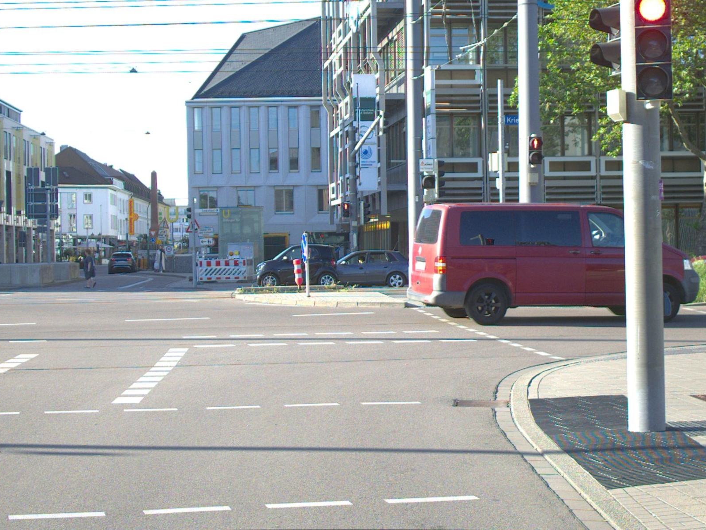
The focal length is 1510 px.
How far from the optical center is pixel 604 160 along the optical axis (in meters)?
67.2

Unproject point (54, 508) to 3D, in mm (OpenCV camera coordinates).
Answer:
(-1670, 1352, 8471)

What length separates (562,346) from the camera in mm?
20406

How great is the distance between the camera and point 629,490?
354 inches

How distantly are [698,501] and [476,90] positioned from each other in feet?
190

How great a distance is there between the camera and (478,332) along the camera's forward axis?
23157 millimetres

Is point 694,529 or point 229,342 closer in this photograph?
point 694,529

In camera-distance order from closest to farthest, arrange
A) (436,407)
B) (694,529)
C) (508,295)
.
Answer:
(694,529), (436,407), (508,295)

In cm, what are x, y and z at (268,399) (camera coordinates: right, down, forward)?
(-78, 124, 1397)

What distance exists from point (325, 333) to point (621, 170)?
4535 centimetres

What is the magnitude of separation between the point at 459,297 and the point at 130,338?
5461mm

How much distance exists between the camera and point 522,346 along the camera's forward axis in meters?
20.4

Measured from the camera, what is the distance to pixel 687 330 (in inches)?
929

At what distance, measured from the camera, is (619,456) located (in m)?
10.3

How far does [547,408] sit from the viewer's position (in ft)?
43.7

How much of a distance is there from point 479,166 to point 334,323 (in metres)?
42.5

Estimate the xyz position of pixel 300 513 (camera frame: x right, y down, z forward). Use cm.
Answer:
(-29, 136, 831)

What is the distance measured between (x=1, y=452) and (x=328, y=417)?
10.2 feet

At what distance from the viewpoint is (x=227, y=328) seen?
24.0 meters

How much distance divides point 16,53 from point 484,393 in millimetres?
21899

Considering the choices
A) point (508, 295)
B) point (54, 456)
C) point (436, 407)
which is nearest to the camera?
point (54, 456)

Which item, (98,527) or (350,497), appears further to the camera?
(350,497)

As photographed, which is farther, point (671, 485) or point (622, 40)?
point (622, 40)
